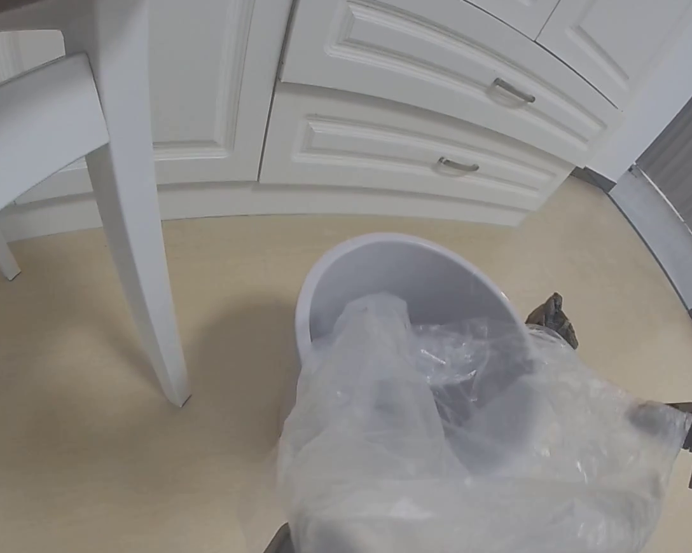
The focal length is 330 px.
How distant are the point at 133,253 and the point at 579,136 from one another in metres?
0.905

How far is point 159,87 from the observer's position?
1.231 ft

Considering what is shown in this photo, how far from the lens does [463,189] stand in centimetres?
75.5

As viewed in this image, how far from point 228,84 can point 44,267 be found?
401mm

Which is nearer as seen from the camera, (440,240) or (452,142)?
(452,142)

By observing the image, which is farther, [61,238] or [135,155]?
[61,238]

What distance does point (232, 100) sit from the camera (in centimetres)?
43.4

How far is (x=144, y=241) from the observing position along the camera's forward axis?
173 mm

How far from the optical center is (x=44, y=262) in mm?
420

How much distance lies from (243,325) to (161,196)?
0.266 meters

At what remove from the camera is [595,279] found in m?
1.036

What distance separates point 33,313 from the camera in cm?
36.3

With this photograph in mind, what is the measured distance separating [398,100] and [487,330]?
0.395 m

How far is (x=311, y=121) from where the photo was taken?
507 mm

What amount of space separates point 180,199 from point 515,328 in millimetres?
533

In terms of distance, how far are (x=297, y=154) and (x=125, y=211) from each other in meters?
0.434

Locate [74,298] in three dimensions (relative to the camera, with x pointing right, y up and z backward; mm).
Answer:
(-405, -13, -403)

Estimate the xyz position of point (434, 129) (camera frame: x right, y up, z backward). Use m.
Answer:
(0.162, 0.271, -0.595)

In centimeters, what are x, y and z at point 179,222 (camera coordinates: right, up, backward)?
(-29.6, 10.9, -56.0)

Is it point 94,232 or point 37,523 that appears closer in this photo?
point 37,523

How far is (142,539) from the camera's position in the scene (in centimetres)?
24.6

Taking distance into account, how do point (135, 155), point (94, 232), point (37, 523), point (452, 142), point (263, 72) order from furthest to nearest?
point (452, 142) → point (94, 232) → point (263, 72) → point (37, 523) → point (135, 155)

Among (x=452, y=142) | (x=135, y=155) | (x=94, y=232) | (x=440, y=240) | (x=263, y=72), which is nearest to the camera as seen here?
(x=135, y=155)
